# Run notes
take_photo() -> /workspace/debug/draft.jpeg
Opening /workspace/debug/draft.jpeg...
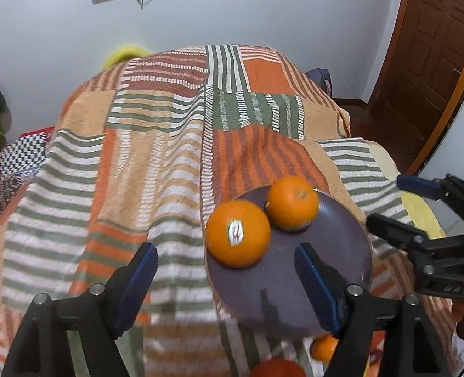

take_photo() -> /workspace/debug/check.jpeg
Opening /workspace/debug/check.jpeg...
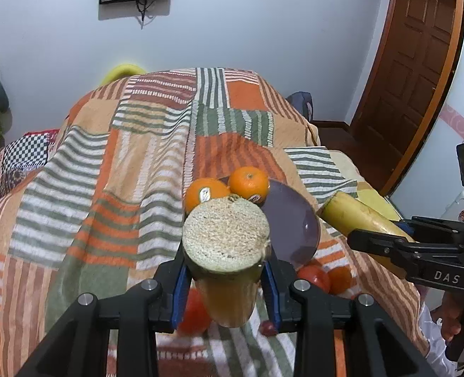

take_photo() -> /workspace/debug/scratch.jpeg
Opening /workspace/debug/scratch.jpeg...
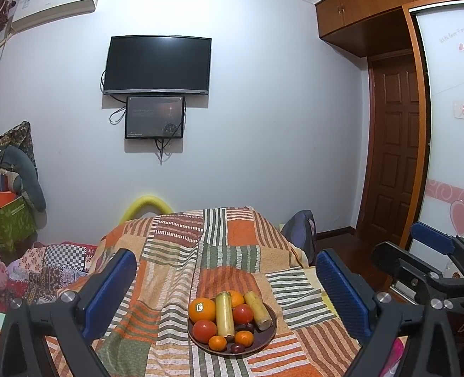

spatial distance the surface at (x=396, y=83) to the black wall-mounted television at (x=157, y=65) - 212.0 cm
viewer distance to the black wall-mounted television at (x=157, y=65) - 121.7 cm
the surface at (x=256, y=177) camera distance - 169.9 cm
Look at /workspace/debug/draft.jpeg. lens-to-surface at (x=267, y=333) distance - 16.3 cm
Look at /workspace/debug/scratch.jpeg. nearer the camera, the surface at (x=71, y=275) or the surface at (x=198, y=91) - the surface at (x=71, y=275)
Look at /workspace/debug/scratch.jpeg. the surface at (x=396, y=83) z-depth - 147.4 cm
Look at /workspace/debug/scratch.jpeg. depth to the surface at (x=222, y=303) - 40.8 cm
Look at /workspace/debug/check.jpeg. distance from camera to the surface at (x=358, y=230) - 15.6 cm
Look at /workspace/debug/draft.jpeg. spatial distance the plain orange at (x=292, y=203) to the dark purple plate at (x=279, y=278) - 8.3 cm
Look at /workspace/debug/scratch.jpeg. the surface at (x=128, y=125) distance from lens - 124.4 cm
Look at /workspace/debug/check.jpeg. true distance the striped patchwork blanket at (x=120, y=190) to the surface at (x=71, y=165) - 11.9 cm
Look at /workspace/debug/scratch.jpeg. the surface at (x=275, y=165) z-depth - 172.9 cm
